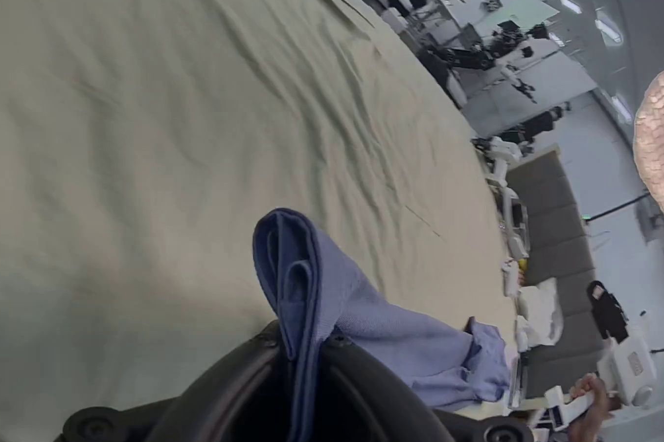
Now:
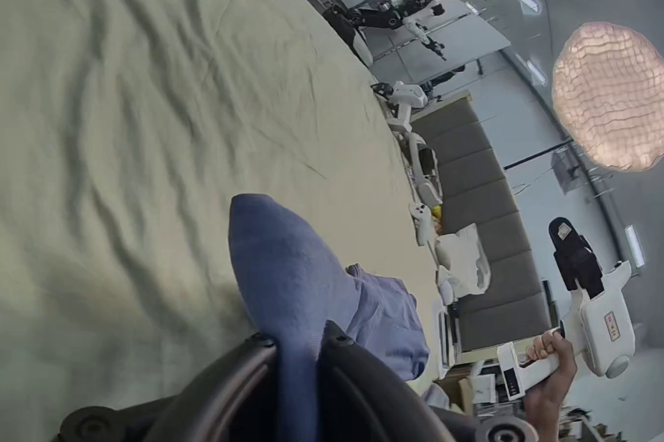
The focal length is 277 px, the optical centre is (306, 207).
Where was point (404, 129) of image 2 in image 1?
[500, 184]
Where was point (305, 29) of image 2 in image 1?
[422, 95]
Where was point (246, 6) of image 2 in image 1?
[385, 85]
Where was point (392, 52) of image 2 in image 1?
[483, 91]
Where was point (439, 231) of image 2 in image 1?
[521, 283]
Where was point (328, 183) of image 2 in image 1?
[446, 245]
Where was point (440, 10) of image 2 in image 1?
[529, 51]
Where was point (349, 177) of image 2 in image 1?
[459, 238]
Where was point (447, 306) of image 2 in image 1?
[520, 353]
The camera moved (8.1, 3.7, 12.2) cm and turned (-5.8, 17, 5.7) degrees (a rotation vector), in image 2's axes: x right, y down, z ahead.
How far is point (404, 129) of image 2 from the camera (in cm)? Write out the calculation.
In image 1: (500, 184)
Lens distortion: too large to triangulate
Depth ≈ 96.1 cm
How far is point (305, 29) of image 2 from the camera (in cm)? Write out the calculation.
In image 1: (422, 95)
Lens distortion: too large to triangulate
Depth ≈ 59.7 cm
